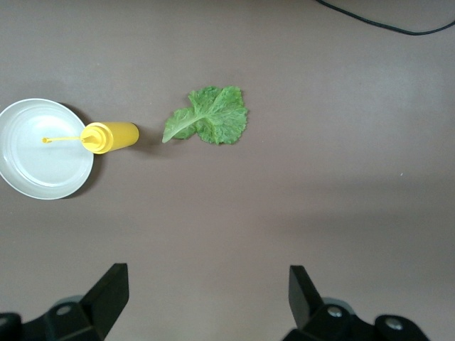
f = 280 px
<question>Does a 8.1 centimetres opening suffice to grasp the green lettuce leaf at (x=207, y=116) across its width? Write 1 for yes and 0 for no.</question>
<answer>0</answer>
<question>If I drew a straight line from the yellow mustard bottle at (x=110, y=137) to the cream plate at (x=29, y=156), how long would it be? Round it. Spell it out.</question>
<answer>twenty-six centimetres</answer>
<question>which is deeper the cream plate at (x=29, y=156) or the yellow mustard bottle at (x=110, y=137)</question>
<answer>the cream plate</answer>
